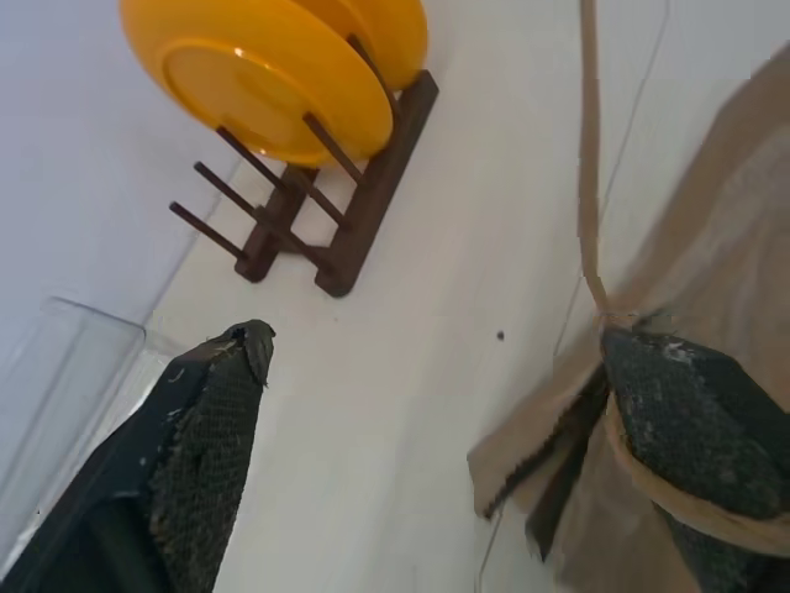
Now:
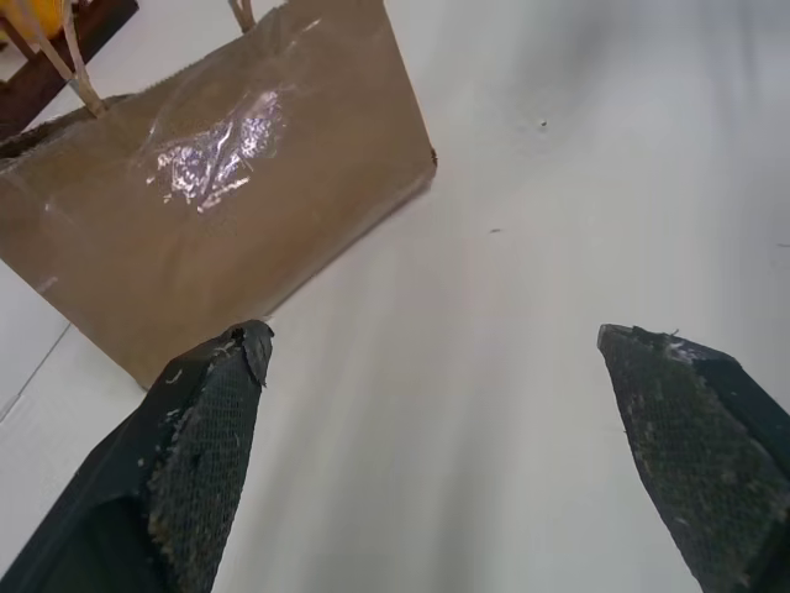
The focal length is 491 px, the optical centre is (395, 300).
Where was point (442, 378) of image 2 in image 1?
out of view
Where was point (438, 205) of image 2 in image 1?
out of view
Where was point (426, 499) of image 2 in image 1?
out of view
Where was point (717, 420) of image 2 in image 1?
on the gripper
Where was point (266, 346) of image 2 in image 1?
on the gripper
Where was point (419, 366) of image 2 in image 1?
out of view
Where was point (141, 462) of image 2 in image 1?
on the gripper
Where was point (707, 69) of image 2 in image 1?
out of view
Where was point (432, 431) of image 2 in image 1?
out of view
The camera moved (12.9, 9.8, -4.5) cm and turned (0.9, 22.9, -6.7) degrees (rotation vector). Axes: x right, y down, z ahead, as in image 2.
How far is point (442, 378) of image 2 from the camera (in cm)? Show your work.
In image 1: out of view, so can't triangulate
Depth ~ 24.3 cm
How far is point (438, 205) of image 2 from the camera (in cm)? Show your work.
In image 1: out of view, so can't triangulate
Depth ~ 29.7 cm
